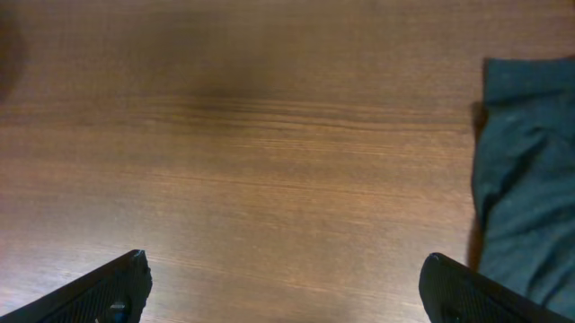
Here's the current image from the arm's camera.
(1) The navy garment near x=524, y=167: left or right of the hand?
Solution: Hmm, right.
(2) Along the tool's pointing axis, how far past the tip is the navy garment?
Solution: The navy garment is 0.183 m ahead.
